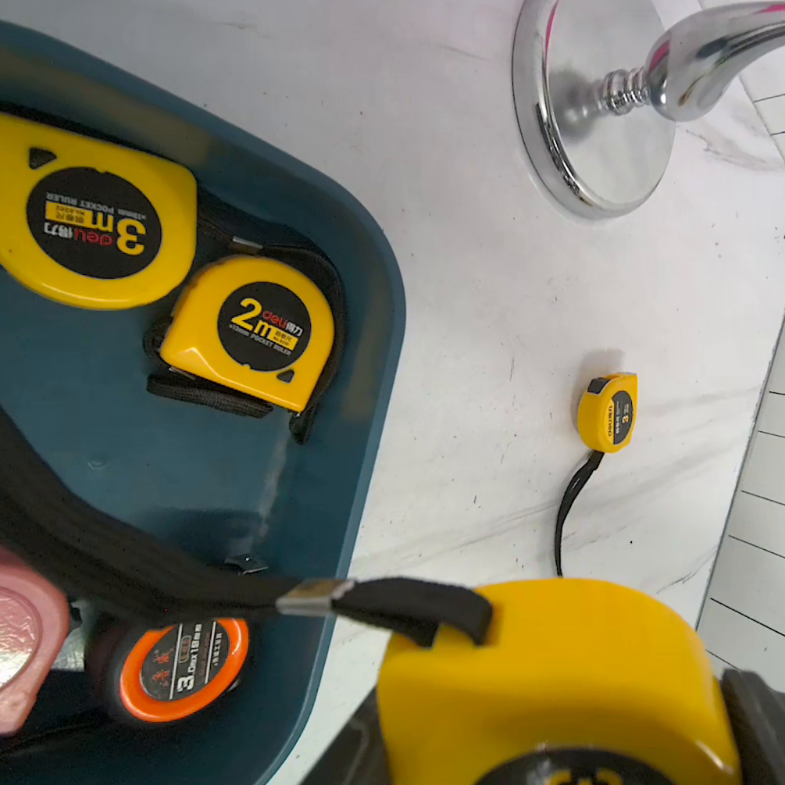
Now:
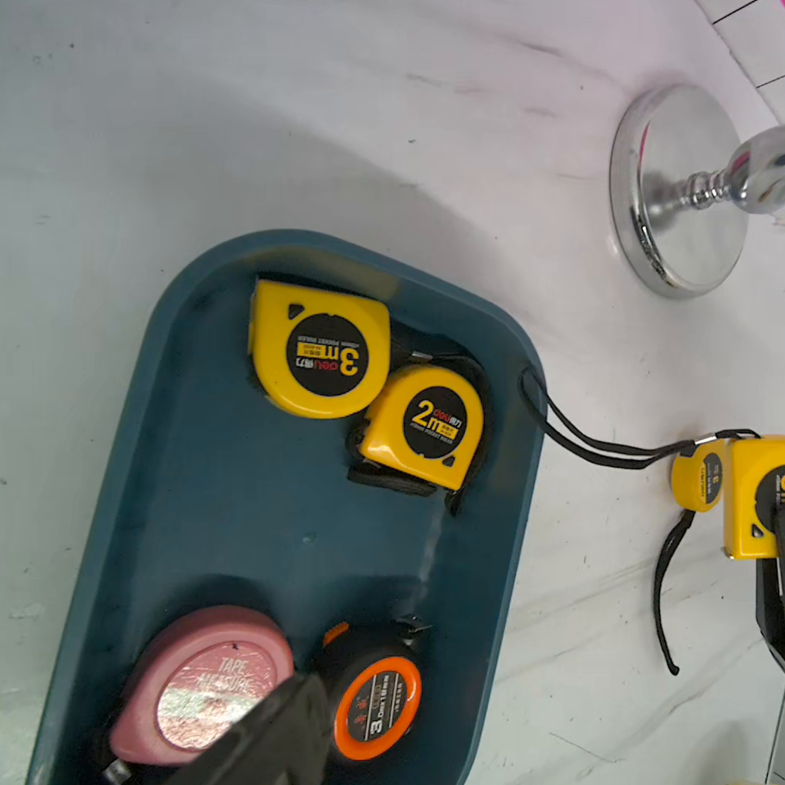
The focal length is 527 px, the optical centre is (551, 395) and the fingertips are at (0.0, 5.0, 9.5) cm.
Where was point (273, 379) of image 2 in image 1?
[7, 246]
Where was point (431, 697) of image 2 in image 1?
[262, 648]
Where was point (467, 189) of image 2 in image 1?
[321, 44]
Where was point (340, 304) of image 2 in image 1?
[114, 158]
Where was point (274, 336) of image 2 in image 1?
[6, 188]
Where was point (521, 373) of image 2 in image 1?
[377, 276]
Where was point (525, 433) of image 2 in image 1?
[380, 348]
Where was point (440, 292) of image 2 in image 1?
[266, 160]
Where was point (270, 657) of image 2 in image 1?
[30, 603]
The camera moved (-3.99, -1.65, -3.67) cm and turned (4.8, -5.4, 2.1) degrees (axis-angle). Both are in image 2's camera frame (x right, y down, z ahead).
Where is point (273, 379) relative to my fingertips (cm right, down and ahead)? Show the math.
Same point in image 1: (7, 246)
Lens distortion: small
Without the rotation = (7, 246) rotated by (-4.8, 5.4, -2.1) degrees = (105, 320)
Parallax in x = 105 - 273 = -168 px
Pixels from centre = 105 - 551 = -446 px
Depth = (focal length × move right - pixels from centre × move ahead) / parallax = (527 × (-3.99) - (-446) × (-3.67)) / (-168) = (-2102.73 - 1636.82) / (-168) = -3739.55 / (-168) = 22.3 cm
Right of the camera = (x - centre x) × depth / focal length = (273 - 551) × 22.3 / 527 = -11.8 cm
Down from the camera = (y - centre y) × depth / focal length = (379 - 395) × 22.3 / 527 = -0.7 cm
Offset = (right, down, depth) - fingertips = (-11.8, -0.7, 22.3) - (0.0, 5.0, 9.5) = (-11.8, -5.7, 12.8) cm
Between the fingers? no
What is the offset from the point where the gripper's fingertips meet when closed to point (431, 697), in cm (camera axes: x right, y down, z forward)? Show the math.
Same point in image 1: (262, 648)
Lens distortion: small
Without the rotation = (262, 648) rotated by (-4.8, 5.4, -2.1) degrees = (322, 701)
Parallax in x = 322 - 431 = -109 px
Pixels from centre = 322 - 551 = -229 px
Depth = (focal length × move right - pixels from centre × move ahead) / parallax = (527 × (-3.99) - (-229) × (-3.67)) / (-109) = (-2102.73 - 840.43) / (-109) = -2943.16 / (-109) = 27.0 cm
Right of the camera ≈ -6.2 cm
Down from the camera ≈ 14.5 cm
Offset = (right, down, depth) - fingertips = (-6.2, 14.5, 27.0) - (0.0, 5.0, 9.5) = (-6.2, 9.5, 17.5) cm
Between the fingers? no
